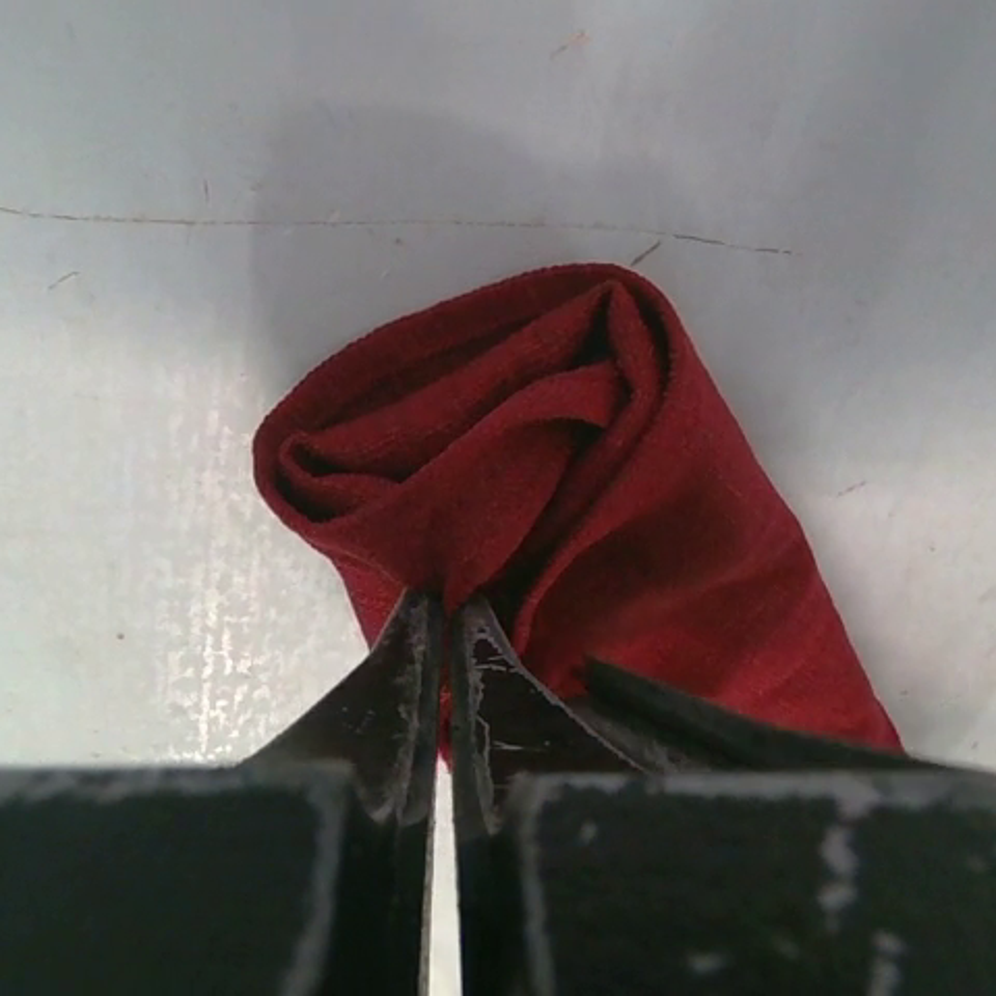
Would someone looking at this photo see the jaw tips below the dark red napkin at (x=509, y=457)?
yes
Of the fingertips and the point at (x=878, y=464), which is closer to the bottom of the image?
the fingertips
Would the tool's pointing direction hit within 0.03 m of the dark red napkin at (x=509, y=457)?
yes
